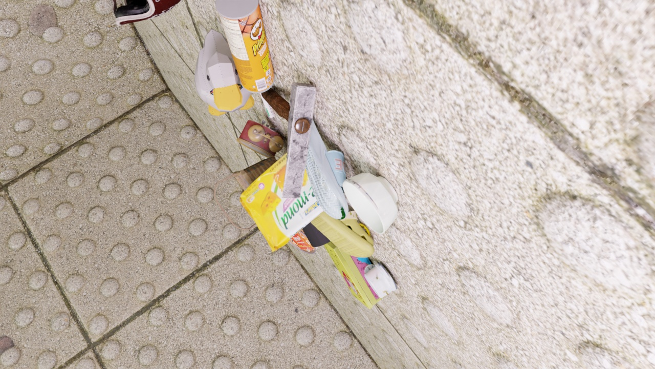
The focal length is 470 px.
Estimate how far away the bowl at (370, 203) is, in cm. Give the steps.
Edge pixels: (352, 176), (386, 230)
Actual size: about 11.3 cm
Size in the image = sqrt((386 - 352)^2 + (230 - 176)^2) = 64 px
Distance = focal length * actual size / size in the image = 470 * 11.3 / 64 = 83.0 cm
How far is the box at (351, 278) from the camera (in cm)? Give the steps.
Edge pixels: (331, 242), (370, 308)
Actual size: about 22.1 cm
Size in the image = sqrt((370 - 331)^2 + (308 - 242)^2) = 77 px
Distance = focal length * actual size / size in the image = 470 * 22.1 / 77 = 134.9 cm
